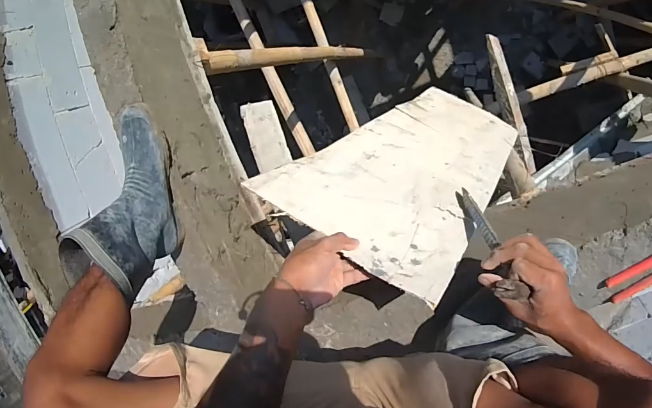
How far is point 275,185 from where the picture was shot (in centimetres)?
54.6

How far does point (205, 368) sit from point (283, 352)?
102mm

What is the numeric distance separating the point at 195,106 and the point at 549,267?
68.2 centimetres

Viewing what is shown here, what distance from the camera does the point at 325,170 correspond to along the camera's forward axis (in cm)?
62.8

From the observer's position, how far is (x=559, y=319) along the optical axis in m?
0.343

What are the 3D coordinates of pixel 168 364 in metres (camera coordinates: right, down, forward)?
(-0.192, 0.189, 0.414)

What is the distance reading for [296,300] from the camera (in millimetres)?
405

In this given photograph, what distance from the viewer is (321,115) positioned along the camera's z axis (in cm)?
354.5

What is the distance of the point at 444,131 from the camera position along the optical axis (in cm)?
87.0

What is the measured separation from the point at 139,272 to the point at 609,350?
59.6 centimetres

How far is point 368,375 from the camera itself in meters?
0.456

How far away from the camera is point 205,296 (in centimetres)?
71.8

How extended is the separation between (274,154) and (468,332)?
600mm

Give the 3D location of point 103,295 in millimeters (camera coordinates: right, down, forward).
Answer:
(-270, 110, 409)

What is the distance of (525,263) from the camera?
35.5 cm

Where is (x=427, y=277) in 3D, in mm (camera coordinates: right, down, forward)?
(117, 87, 442)
